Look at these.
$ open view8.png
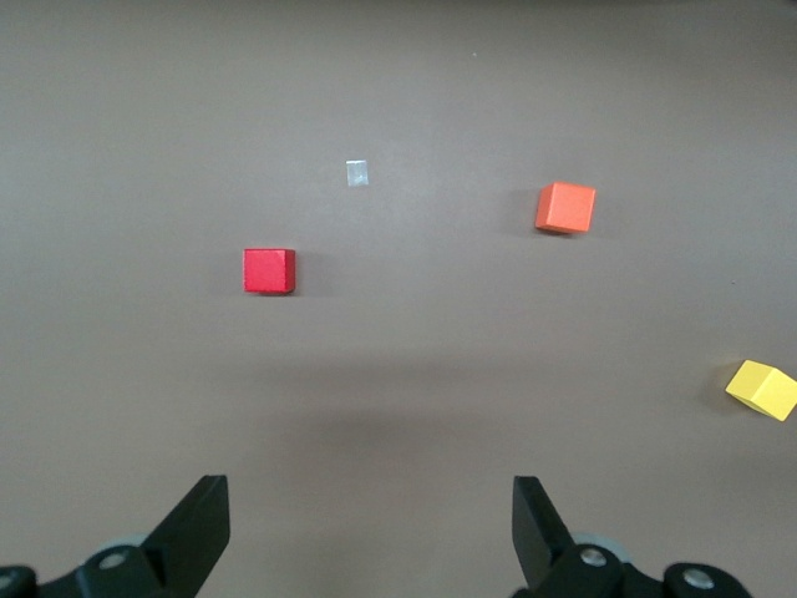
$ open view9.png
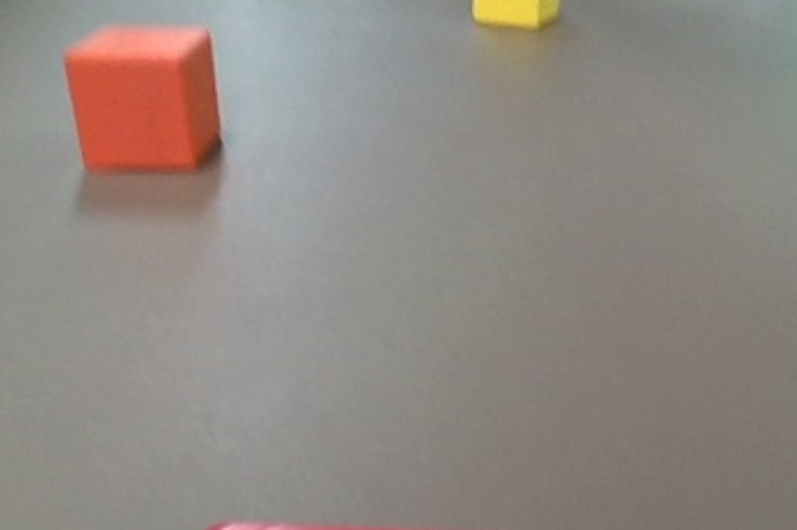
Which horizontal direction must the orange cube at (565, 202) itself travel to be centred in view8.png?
left
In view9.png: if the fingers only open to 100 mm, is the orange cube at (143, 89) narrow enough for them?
yes
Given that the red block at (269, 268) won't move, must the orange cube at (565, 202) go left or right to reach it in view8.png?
left
